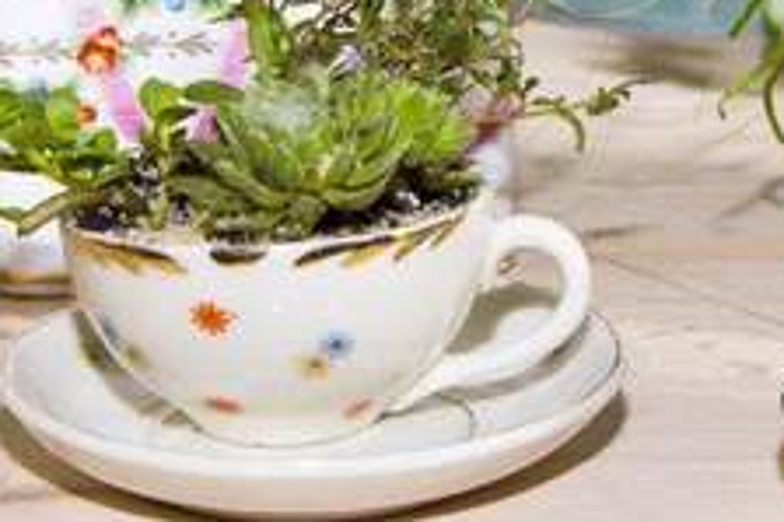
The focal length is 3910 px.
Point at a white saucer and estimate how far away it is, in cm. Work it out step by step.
Pixel: (320, 474)
Edges: (33, 432), (593, 418)
Size in the image = sqrt((593 - 33)^2 + (432 - 418)^2) = 560 px
Actual size: about 12.7 cm
Depth = focal length * actual size / size in the image = 3910 * 12.7 / 560 = 88.7 cm
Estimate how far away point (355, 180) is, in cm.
85.9
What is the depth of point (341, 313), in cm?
85.7
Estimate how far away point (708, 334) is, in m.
1.000
